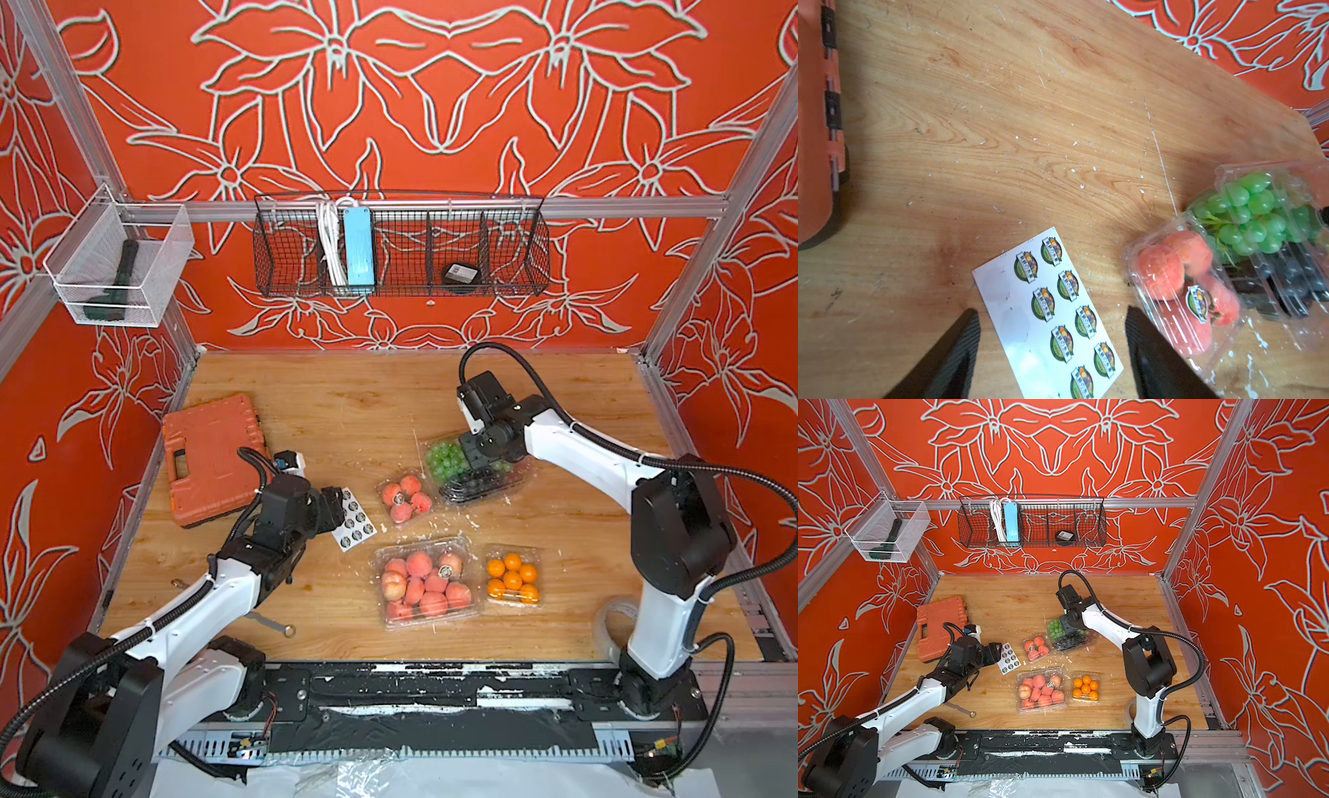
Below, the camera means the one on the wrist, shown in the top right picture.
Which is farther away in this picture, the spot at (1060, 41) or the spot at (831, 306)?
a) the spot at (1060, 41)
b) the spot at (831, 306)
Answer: a)
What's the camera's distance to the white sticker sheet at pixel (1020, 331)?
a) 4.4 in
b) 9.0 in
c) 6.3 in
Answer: c)
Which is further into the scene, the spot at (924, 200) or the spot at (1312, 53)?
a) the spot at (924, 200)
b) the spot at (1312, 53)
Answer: b)
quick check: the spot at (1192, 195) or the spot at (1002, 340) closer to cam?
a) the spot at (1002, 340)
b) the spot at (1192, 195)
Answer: a)
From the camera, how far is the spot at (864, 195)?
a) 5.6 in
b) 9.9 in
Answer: a)
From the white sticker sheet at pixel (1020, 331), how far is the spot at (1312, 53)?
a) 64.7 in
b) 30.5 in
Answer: b)
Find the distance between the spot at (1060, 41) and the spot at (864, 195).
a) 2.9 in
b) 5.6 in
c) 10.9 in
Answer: c)
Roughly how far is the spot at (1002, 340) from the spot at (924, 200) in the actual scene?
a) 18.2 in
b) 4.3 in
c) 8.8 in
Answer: b)
